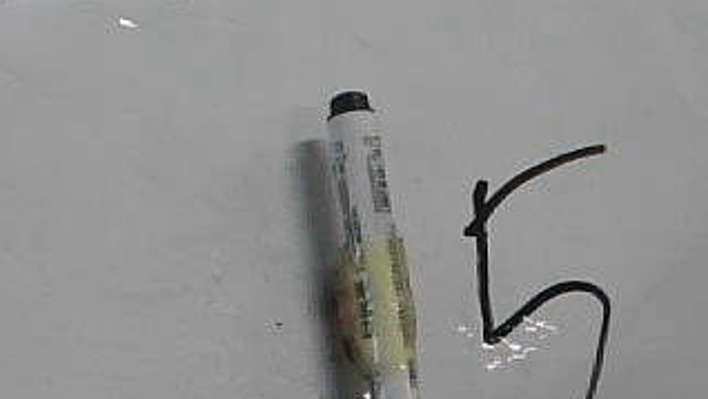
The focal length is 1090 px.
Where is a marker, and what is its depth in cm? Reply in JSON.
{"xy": [377, 302], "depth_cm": 32.8}
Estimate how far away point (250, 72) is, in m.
0.340
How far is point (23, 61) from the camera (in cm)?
30.6
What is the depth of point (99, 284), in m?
0.308
